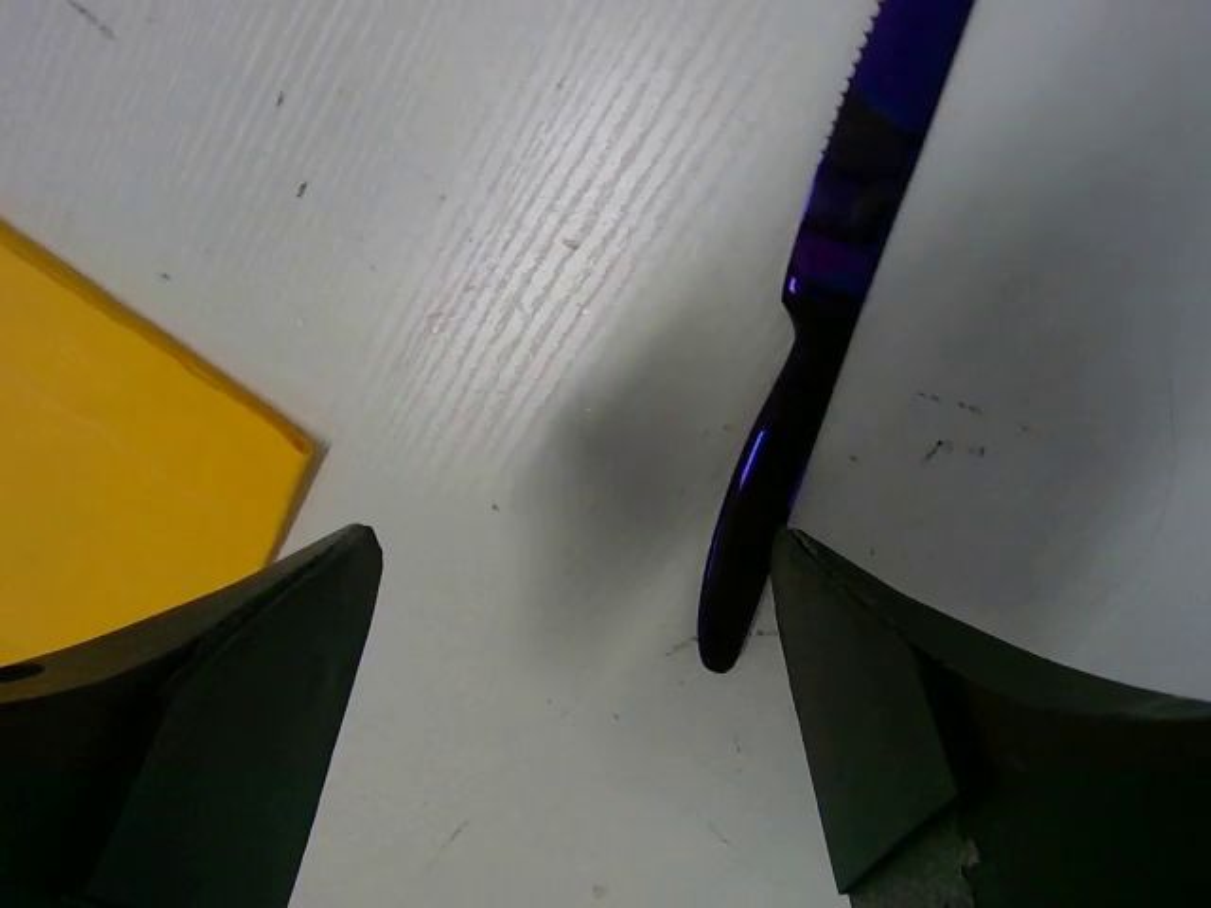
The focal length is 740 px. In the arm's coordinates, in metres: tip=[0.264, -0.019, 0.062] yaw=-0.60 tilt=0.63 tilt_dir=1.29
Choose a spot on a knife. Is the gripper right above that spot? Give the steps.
Knife: pixel (914, 36)
Where the gripper would land: (627, 471)
Error right in the picture ≈ 0.061 m
Error up in the picture ≈ 0.101 m
Picture right, in the arm's axes = (cos(yaw), sin(yaw)) = (cos(-0.60), sin(-0.60)) = (0.825, -0.565)
Picture up, in the arm's axes = (-sin(yaw), cos(yaw)) = (0.565, 0.825)
Move = error right × picture right + error up × picture up = 0.061 × (0.825, -0.565) + 0.101 × (0.565, 0.825) = (0.107, 0.049) m
Goal = tip + move = (0.264, -0.019) + (0.107, 0.049) = (0.371, 0.030) m
Distance to move = √(0.107² + 0.049²) = 0.118 m
Lined up (within 0.02 m)? 0.118 ≥ 0.02, so no
